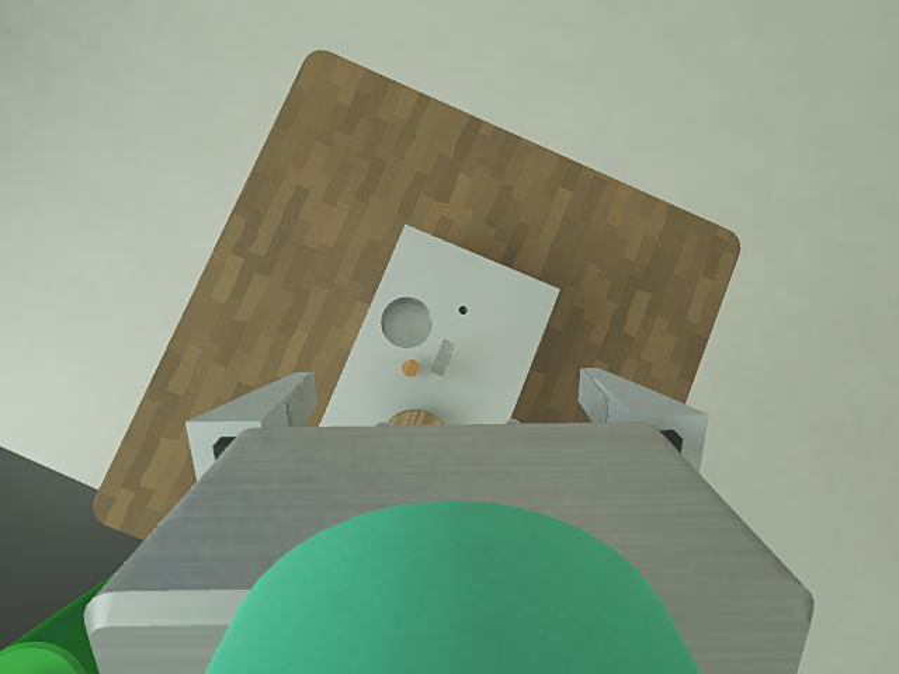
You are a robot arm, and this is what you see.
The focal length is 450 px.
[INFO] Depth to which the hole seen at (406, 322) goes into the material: 3 cm
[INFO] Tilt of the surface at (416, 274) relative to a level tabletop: 0 degrees
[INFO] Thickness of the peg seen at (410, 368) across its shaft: 1 cm
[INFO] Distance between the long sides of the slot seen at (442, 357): 1 cm
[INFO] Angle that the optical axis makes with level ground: 84 degrees
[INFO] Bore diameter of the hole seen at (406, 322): 4 cm
